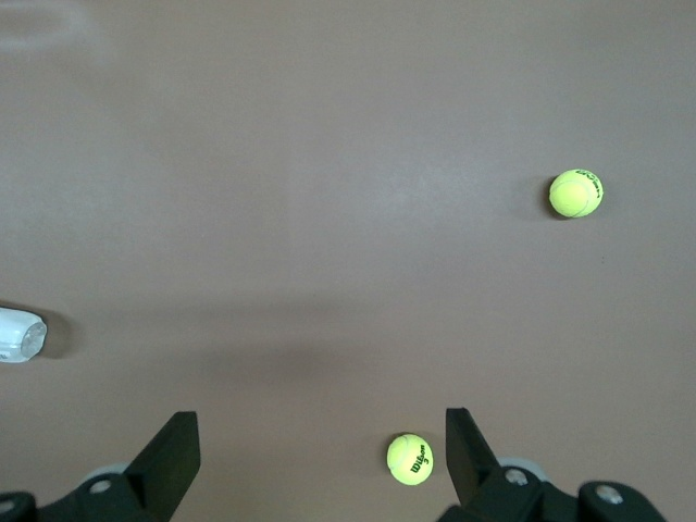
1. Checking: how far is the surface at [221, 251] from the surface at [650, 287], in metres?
Close to 0.650 m.
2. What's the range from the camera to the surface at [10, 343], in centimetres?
It's 60.6 cm away.
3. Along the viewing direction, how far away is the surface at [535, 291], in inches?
The depth is 24.8 in.
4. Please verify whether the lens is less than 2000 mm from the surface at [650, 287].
yes
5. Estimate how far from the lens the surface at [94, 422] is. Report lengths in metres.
It's 0.671 m away.
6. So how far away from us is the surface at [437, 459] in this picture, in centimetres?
Roughly 65.5 cm.
